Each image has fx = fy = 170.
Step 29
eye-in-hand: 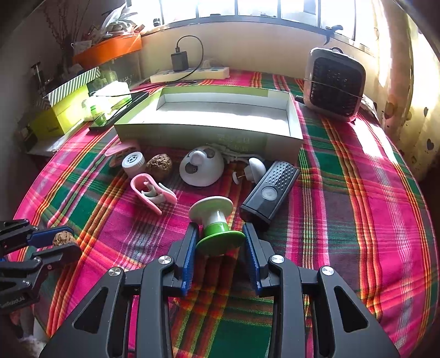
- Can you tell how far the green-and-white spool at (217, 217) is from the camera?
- Approx. 11.3 cm
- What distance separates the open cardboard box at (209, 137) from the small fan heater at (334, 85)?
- Approx. 24.7 cm
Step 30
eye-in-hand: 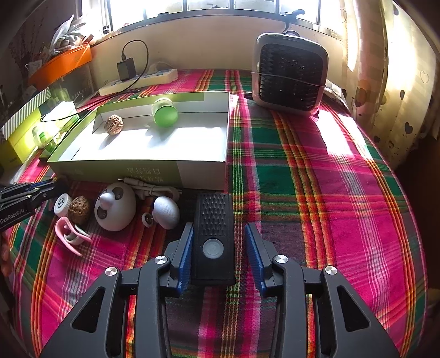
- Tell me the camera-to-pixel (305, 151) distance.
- Approx. 18.9 cm
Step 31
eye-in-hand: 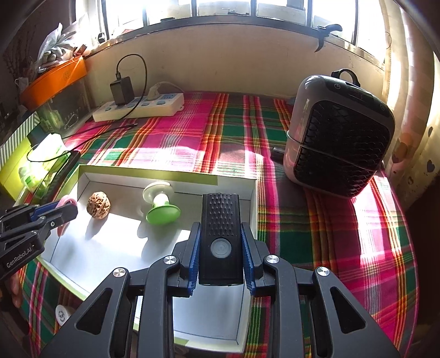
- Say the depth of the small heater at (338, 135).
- Approx. 12.3 cm
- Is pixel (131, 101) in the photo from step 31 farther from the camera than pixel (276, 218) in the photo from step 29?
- Yes
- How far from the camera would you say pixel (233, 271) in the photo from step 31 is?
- Approx. 9.4 cm
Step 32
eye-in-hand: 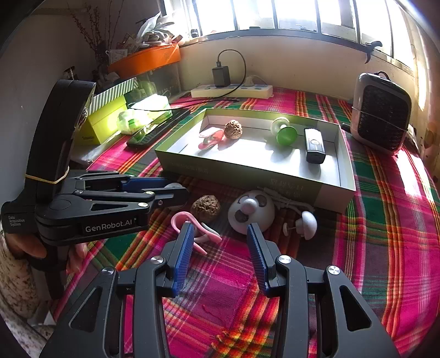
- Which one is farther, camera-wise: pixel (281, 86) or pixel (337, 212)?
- Pixel (281, 86)
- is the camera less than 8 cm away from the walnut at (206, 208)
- No
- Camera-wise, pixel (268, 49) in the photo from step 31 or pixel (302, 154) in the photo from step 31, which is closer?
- Pixel (302, 154) in the photo from step 31
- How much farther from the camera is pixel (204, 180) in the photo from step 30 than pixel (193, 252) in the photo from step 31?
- 5.6 cm
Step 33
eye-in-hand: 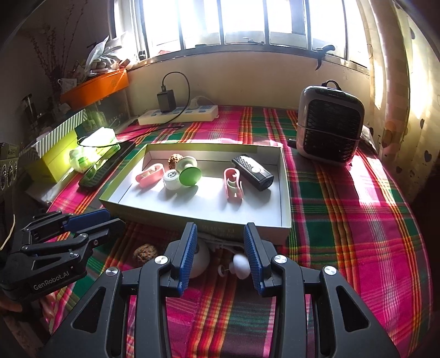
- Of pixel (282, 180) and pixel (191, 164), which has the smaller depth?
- Pixel (282, 180)
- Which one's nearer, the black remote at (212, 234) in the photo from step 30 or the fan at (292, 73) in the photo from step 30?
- The black remote
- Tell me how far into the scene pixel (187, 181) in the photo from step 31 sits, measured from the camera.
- Approx. 17.2 cm
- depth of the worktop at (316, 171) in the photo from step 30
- Approx. 16.8 cm
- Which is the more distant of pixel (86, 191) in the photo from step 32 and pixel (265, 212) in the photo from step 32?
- Pixel (265, 212) in the photo from step 32
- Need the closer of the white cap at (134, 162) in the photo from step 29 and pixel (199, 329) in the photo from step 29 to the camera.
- Pixel (199, 329) in the photo from step 29
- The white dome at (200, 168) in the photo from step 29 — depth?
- Approx. 15.7 cm
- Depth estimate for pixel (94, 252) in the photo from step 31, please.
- Approx. 14.0 cm
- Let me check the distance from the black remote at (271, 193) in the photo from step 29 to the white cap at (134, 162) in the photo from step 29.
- Approx. 14.0 cm
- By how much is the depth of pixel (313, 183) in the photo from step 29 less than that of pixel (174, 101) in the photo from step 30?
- 6.9 cm
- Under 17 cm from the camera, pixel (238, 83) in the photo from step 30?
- No
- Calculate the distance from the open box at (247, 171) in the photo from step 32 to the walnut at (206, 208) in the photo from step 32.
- Approx. 5.5 cm
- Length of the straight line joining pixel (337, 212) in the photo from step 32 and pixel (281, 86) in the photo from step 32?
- Approx. 49.7 cm
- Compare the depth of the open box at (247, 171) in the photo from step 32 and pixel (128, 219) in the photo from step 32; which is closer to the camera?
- Pixel (128, 219) in the photo from step 32
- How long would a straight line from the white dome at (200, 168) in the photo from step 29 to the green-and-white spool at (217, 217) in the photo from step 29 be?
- Approx. 6.0 cm
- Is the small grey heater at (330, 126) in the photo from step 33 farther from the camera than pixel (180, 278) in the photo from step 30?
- Yes
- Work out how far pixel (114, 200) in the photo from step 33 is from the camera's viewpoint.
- Approx. 22.4 cm
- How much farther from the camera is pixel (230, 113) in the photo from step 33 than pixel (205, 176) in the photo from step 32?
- 27.7 cm
